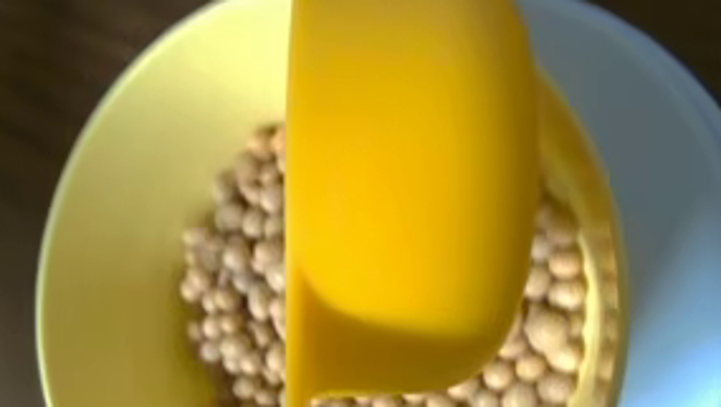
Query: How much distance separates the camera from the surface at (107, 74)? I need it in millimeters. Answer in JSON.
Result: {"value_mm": 286}
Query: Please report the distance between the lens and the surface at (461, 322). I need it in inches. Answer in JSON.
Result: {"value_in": 3.8}
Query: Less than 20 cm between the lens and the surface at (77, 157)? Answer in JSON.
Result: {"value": true}
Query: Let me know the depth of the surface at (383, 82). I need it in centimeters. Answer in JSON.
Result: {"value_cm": 9.7}
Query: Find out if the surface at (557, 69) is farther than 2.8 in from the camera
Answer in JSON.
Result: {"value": true}
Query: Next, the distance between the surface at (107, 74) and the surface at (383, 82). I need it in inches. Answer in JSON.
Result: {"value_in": 8.4}
